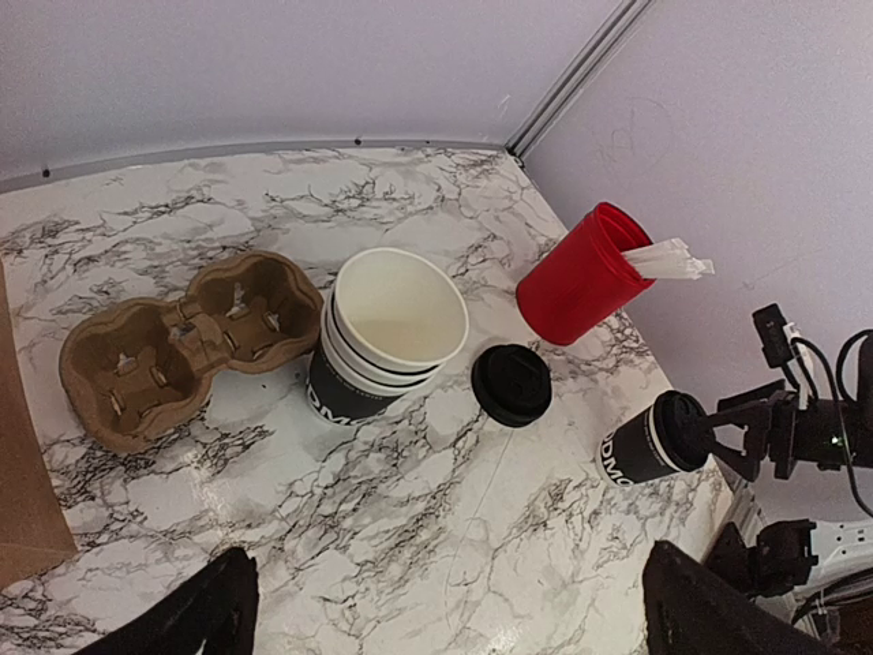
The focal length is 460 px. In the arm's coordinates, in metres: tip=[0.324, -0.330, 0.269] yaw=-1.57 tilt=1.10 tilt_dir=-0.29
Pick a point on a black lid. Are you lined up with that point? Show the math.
Black lid: at (510, 375)
Spot straight below the gripper: (274, 591)
Gap right in the image: about 0.202 m
Gap up in the image: about 0.217 m
Image right, in the arm's axes = (cos(yaw), sin(yaw)) = (cos(-1.57), sin(-1.57)) = (0.001, -1.000)
Image up, in the arm's axes = (-sin(yaw), cos(yaw)) = (1.000, 0.001)
Move = gap right * image right + gap up * image up = 0.202 * (0.001, -1.000) + 0.217 * (1.000, 0.001) = (0.217, -0.202) m
Goal = tip + move = (0.324, -0.330) + (0.217, -0.202) = (0.541, -0.532) m
Distance to move = sqrt(0.217^2 + (-0.202)^2) = 0.296 m
Lined up (within 0.02 m)? 0.296 >= 0.02, so no
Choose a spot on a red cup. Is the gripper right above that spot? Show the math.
Red cup: at (583, 280)
Spot straight below the gripper: (274, 591)
Gap right in the image: about 0.259 m
Gap up in the image: about 0.312 m
Image right, in the arm's axes = (cos(yaw), sin(yaw)) = (cos(-1.57), sin(-1.57)) = (0.001, -1.000)
Image up, in the arm's axes = (-sin(yaw), cos(yaw)) = (1.000, 0.001)
Move = gap right * image right + gap up * image up = 0.259 * (0.001, -1.000) + 0.312 * (1.000, 0.001) = (0.312, -0.259) m
Goal = tip + move = (0.324, -0.330) + (0.312, -0.259) = (0.636, -0.589) m
Distance to move = sqrt(0.312^2 + (-0.259)^2) = 0.405 m
Lined up (within 0.02 m)? 0.405 >= 0.02, so no
